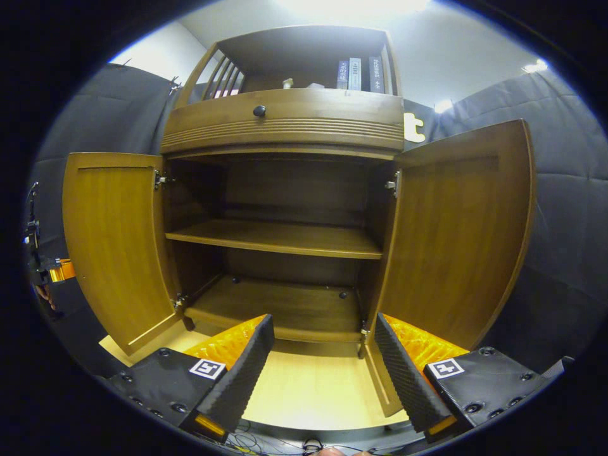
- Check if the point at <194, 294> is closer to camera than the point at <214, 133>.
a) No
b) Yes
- a
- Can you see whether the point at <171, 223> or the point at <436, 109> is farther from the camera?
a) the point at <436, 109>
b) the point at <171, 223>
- a
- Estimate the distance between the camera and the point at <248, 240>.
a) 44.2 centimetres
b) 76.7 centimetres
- a
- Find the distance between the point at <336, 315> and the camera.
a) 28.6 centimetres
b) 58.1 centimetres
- b
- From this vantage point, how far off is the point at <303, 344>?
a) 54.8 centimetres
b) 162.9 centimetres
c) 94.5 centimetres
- a
